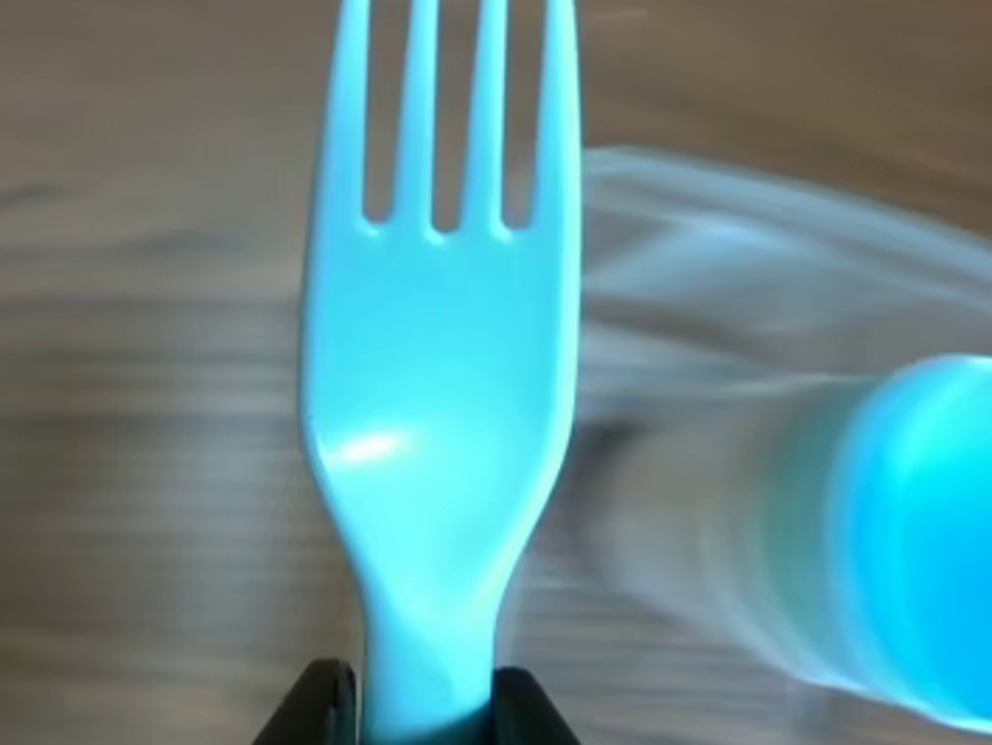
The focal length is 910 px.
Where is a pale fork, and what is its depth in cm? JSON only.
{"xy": [438, 371], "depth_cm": 9.8}
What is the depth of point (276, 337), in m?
0.26
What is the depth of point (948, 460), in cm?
18.9
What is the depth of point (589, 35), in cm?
30.7
